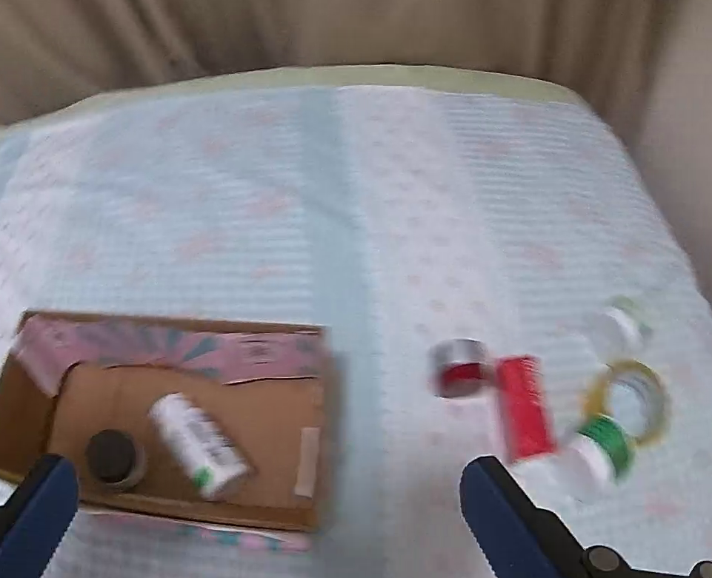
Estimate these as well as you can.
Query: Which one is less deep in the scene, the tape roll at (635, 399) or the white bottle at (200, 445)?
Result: The white bottle sits closer.
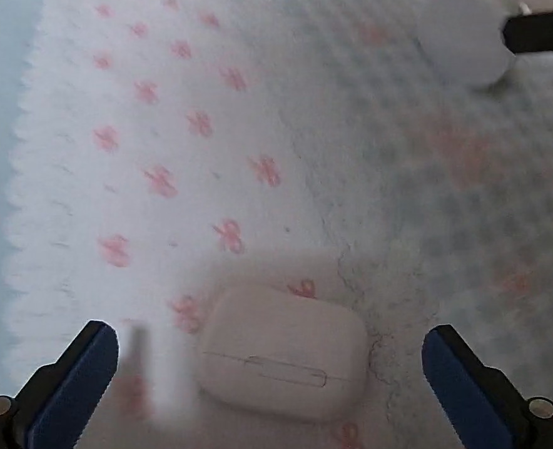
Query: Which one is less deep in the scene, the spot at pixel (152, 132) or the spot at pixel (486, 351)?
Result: The spot at pixel (486, 351) sits closer.
